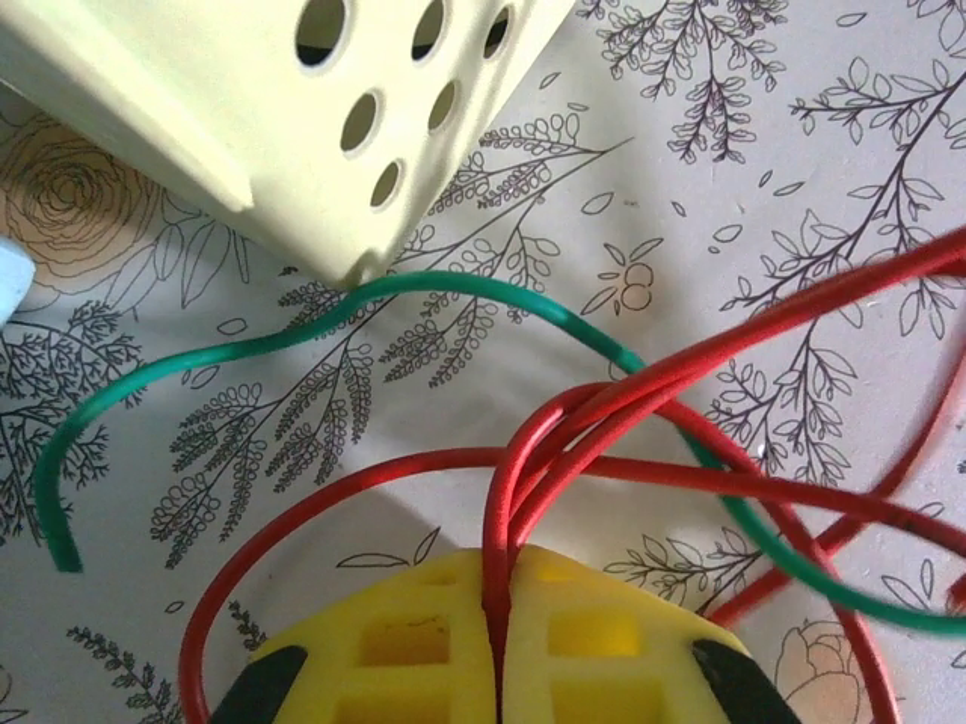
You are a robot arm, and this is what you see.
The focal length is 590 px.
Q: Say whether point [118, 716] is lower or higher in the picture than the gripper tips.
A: Lower
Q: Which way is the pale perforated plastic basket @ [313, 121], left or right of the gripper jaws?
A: Left
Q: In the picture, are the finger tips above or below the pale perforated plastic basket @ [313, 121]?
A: Below
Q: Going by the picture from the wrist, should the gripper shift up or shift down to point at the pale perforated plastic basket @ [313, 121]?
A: Up
